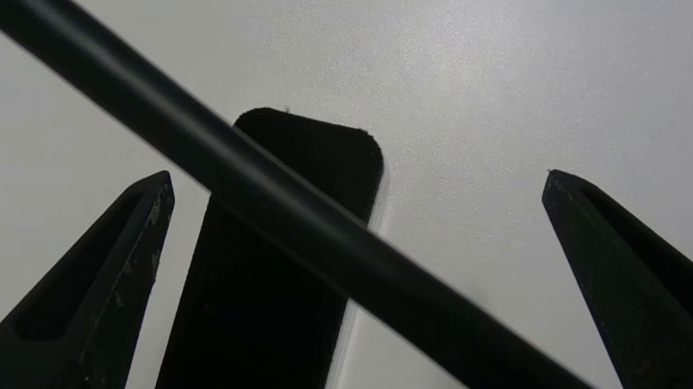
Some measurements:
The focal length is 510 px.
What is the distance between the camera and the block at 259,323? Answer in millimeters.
168 millimeters
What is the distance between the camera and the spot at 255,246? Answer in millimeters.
172 millimeters
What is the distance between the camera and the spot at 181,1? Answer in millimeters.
223 millimeters
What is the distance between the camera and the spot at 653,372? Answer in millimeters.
87 millimeters
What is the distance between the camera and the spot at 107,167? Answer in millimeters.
214 millimeters
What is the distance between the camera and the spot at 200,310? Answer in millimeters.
171 millimeters
